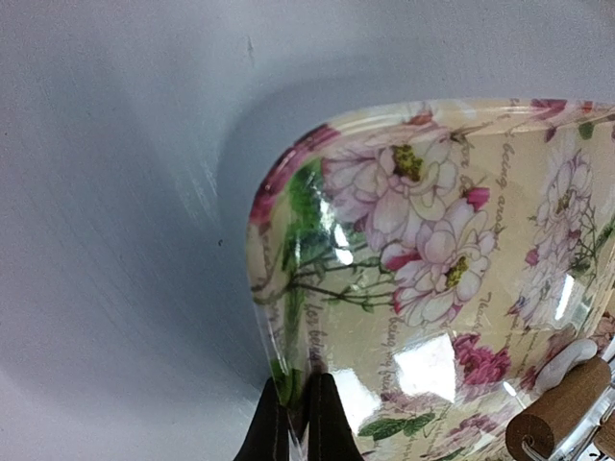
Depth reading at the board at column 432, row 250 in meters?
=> approx. 0.08 metres
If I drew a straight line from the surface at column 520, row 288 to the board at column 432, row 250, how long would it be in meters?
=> approx. 0.05 metres
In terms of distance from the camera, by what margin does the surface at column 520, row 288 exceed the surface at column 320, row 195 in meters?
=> approx. 0.03 metres
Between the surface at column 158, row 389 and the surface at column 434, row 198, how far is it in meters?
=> approx. 0.09 metres
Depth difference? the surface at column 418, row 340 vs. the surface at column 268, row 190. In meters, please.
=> approx. 0.03 metres
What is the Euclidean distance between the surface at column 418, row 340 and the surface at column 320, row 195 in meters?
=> approx. 0.06 metres
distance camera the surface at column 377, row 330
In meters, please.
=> approx. 0.09 metres
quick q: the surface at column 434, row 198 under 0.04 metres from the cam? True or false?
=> false
